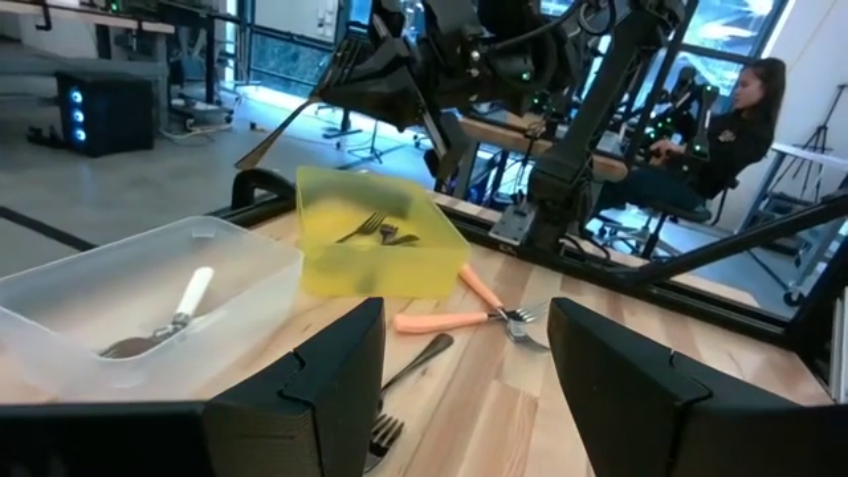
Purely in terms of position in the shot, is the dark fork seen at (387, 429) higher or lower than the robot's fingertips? The dark fork seen at (387, 429) is lower in the shot.
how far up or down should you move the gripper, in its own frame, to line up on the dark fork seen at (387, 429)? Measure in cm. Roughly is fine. About 18 cm down.
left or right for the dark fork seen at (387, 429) It's left for the dark fork seen at (387, 429).
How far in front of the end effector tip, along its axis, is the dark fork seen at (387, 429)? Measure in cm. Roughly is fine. Roughly 15 cm.
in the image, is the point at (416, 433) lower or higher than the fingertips The point at (416, 433) is lower in the image.
